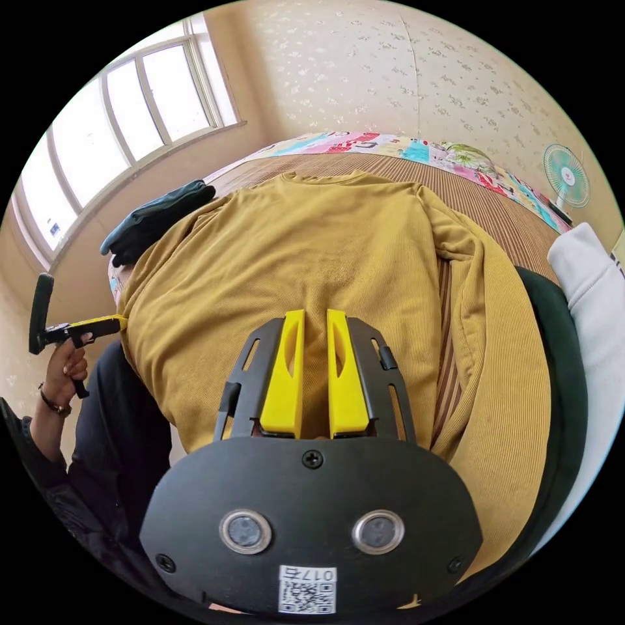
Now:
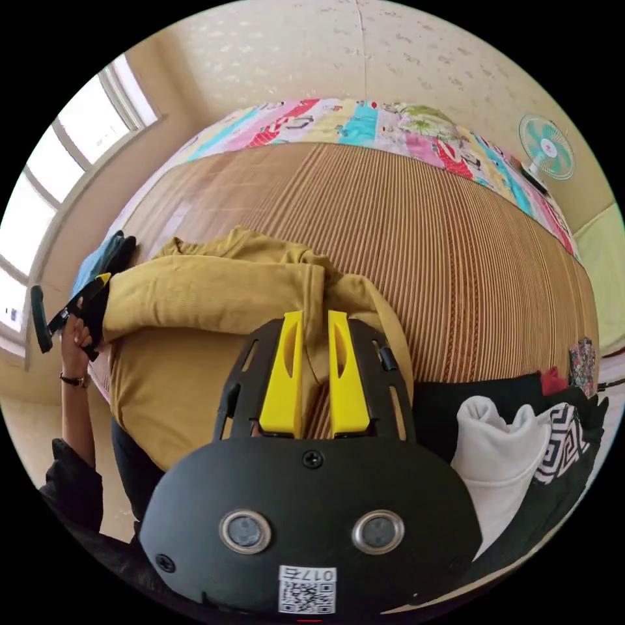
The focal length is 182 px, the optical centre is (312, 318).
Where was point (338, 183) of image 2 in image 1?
[406, 178]
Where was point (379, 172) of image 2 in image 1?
[437, 179]
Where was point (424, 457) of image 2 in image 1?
on the gripper
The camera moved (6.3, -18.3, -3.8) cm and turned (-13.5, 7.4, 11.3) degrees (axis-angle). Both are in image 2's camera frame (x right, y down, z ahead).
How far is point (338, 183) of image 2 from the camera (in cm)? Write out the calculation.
Match in image 1: (406, 178)
Lens distortion: too large to triangulate
Estimated depth: about 30.0 cm
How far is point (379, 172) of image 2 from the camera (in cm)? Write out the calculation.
Match in image 1: (437, 179)
Lens distortion: too large to triangulate
Estimated depth: about 30.4 cm
